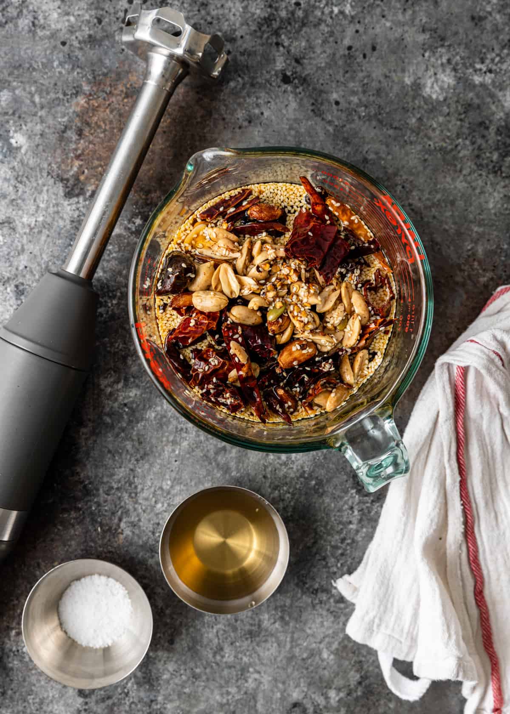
The longest side of the stainless steel blender shaft @ x=143, y=119 is approximately 14.6 cm.
From the image, the width of the small stainless steel bowl @ x=223, y=551 is estimated at 7.3 cm.
To fit around the glass measuring cup @ x=403, y=344, the fingers should spread 15.6 cm.
To fit around the salt in metal bowl @ x=66, y=648, the fingers should spread 7.2 cm.
The glass measuring cup @ x=403, y=344 sits 43.9 cm from the camera.
